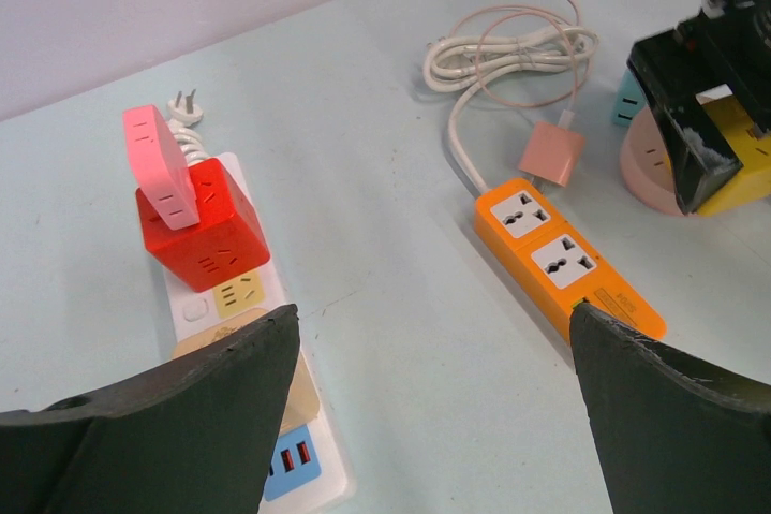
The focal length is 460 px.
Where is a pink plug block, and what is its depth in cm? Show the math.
Position in the image: (152, 149)
Edges: (139, 107), (179, 227)
Size in pixels = √((179 - 139)² + (227 - 107)²) = 126 px
Physical size ≈ 7.1 cm
Distance from the camera = focal length × physical size / size in pixels = 460 × 7.1 / 126 = 25.9 cm
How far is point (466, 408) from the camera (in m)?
0.304
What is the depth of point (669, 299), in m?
0.332
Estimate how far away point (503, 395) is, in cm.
30.7
